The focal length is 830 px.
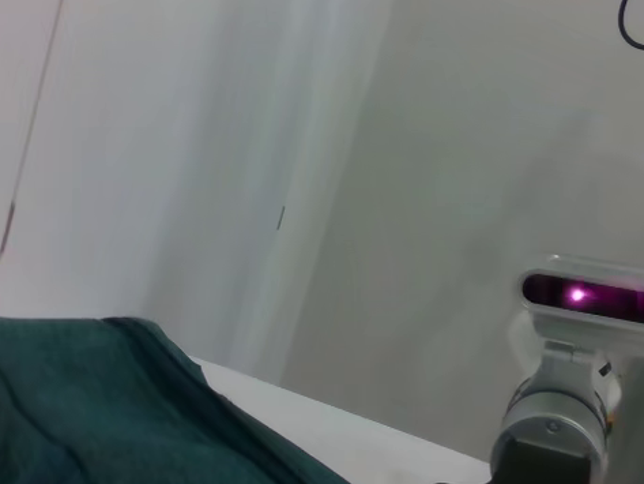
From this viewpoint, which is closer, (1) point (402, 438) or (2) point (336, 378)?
(1) point (402, 438)

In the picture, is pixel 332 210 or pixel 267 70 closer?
pixel 267 70

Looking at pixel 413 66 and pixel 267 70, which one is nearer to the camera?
pixel 267 70

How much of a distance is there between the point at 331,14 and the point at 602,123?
57.4 centimetres

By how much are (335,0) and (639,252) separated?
73.7 cm

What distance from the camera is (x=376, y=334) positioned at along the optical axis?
62.36 inches

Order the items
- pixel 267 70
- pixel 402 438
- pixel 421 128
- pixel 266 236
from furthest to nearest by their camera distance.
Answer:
pixel 421 128 > pixel 266 236 > pixel 267 70 > pixel 402 438

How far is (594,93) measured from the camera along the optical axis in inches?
58.70

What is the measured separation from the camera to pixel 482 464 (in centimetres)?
88.0

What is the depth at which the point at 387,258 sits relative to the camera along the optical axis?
1570 millimetres

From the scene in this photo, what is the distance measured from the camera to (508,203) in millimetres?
1532

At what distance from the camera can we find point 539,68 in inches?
58.94

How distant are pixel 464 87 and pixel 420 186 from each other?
0.195 meters

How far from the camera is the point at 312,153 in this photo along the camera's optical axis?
4.472 ft

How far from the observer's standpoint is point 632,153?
149.9cm

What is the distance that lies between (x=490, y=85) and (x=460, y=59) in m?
0.072

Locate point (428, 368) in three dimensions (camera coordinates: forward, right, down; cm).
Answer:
(157.4, 20.3, 24.2)

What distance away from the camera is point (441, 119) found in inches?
60.33

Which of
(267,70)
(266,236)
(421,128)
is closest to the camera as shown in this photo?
(267,70)

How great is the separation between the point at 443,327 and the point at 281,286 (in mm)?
334

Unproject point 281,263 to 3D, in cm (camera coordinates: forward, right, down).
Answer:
(140.2, -6.9, 3.7)

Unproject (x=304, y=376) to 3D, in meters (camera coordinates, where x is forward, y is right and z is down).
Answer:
(1.615, -0.035, 0.264)

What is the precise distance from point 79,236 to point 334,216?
828 millimetres
